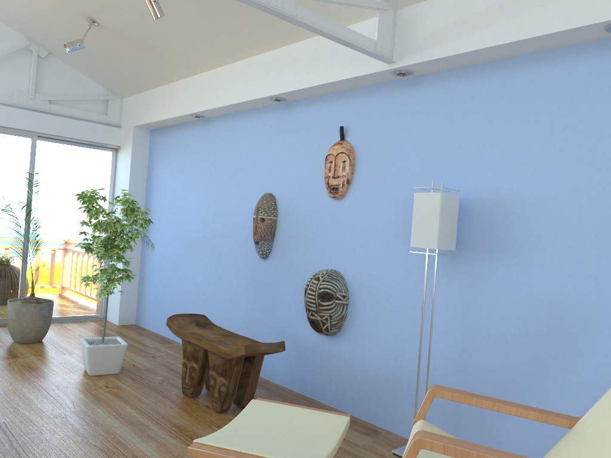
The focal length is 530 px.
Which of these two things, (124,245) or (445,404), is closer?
(445,404)

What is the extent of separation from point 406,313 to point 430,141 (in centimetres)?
106

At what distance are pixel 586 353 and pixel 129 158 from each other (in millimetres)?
4906

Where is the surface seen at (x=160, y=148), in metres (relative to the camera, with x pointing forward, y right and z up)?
(5.76, -1.58, 0.88)

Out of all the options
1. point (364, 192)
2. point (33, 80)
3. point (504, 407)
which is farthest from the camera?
point (33, 80)

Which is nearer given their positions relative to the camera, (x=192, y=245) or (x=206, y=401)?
(x=206, y=401)

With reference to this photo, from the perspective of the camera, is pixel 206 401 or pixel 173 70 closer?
pixel 206 401

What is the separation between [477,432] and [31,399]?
270cm

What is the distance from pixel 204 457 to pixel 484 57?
2.39 m

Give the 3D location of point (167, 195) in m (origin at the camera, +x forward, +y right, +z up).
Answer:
(5.57, -1.45, 0.35)

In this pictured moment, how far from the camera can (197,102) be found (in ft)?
15.9

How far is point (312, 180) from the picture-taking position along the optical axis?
3920 millimetres

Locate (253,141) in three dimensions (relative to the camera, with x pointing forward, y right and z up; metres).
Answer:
(4.49, -0.44, 0.74)

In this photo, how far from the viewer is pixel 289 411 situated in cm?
226

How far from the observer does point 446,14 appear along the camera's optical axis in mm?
2899

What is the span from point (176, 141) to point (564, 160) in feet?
12.9

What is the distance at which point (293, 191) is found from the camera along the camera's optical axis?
4.07m

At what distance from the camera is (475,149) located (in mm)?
2944

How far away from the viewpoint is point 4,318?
5401 mm

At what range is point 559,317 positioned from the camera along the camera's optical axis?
2.56 m

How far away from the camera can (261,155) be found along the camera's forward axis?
173 inches

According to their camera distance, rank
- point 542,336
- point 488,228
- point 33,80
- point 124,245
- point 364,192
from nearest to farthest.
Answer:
point 542,336 < point 488,228 < point 364,192 < point 124,245 < point 33,80

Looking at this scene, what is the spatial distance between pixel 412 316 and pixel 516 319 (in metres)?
0.65
